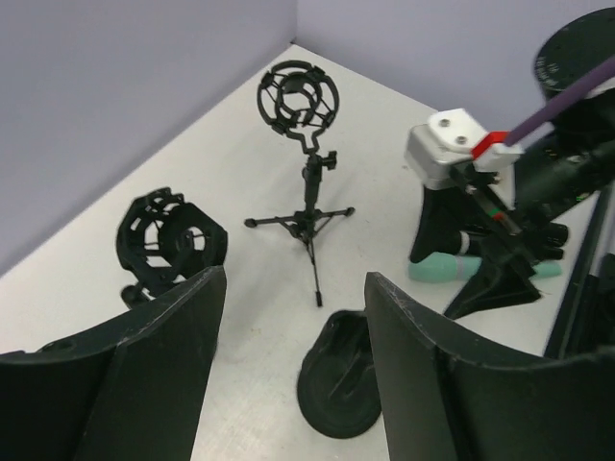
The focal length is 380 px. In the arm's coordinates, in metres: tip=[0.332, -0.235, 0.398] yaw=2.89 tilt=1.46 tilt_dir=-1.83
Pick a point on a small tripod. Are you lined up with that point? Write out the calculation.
Small tripod: pixel (300, 225)
Going straight down, the gripper lands at: (282, 413)
Gap right in the image ≈ 0.013 m
Gap up in the image ≈ 0.231 m
Image right, in the arm's axes = (cos(yaw), sin(yaw)) = (cos(2.89), sin(2.89)) = (-0.969, 0.249)
Image up, in the arm's axes = (-sin(yaw), cos(yaw)) = (-0.249, -0.969)
Move = gap right × image right + gap up × image up = 0.013 × (-0.969, 0.249) + 0.231 × (-0.249, -0.969) = (-0.070, -0.221) m
Goal = tip + move = (0.332, -0.235) + (-0.070, -0.221) = (0.262, -0.456) m
Distance to move = √((-0.070)² + (-0.221)²) = 0.232 m
Lined up (within 0.02 m)? 0.232 ≥ 0.02, so no
